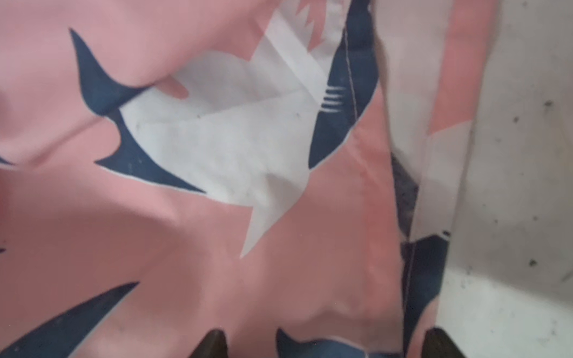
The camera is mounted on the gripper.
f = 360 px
distance from camera to pixel (546, 343), in millimetres?

109 mm

What's the distance to pixel (338, 157) from the camera position, in millimetres?

120 mm

Pick the nearer of pixel (513, 10) and pixel (487, 317).

pixel (513, 10)

Q: distance between pixel (465, 342) and pixel (338, 157), in millimetres?

71 mm

Need depth of pixel (426, 35) from the camera. I need it in millimetres.

103 mm

distance camera pixel (260, 169)
I need it in millimetres.

127 mm

Given 160 mm, is pixel (465, 342) nearer the camera than that? Answer yes or no.

yes

